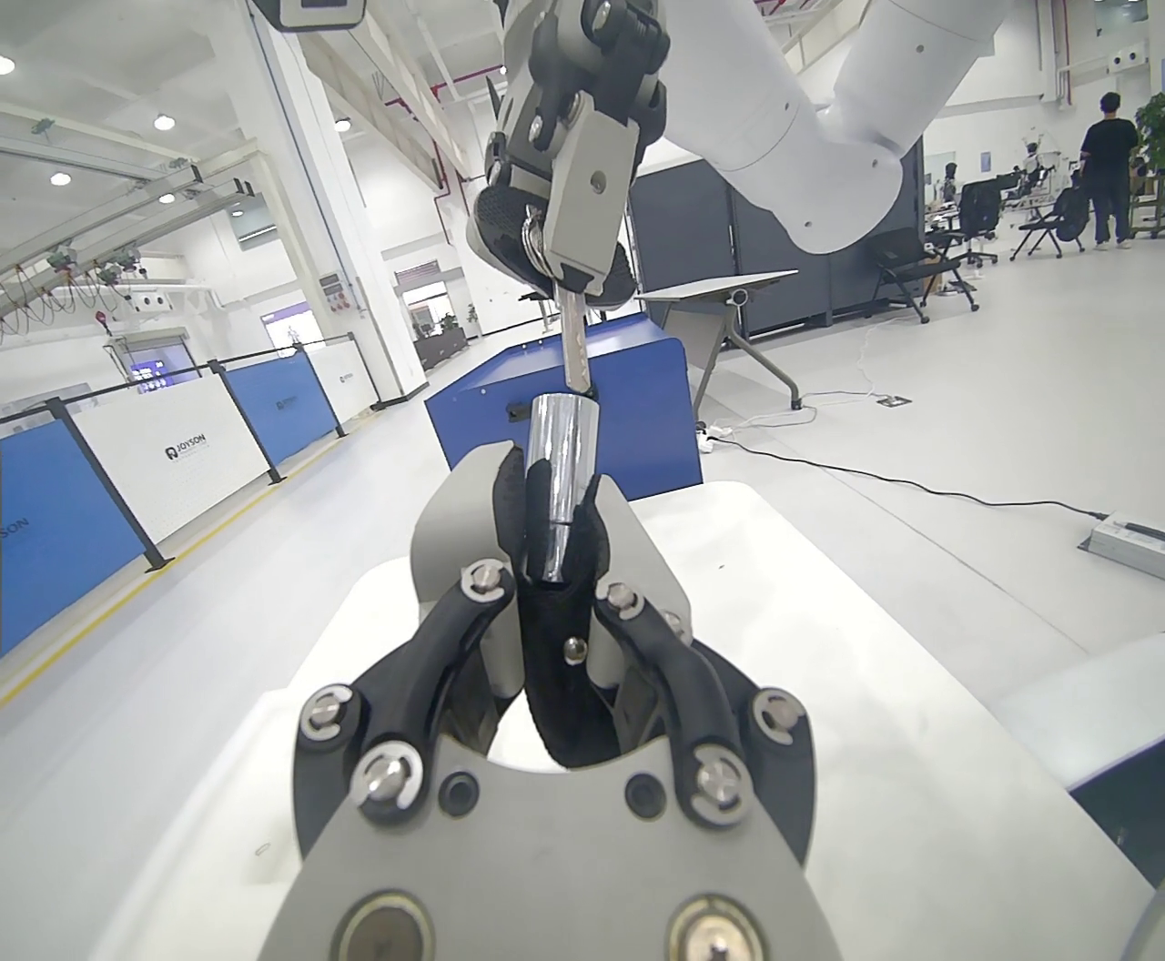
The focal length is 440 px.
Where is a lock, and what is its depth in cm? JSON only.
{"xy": [563, 438], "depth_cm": 11.6}
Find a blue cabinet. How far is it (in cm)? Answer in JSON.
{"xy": [638, 426], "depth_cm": 66.3}
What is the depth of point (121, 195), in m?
4.791
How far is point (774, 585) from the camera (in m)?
0.423
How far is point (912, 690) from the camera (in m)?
0.291
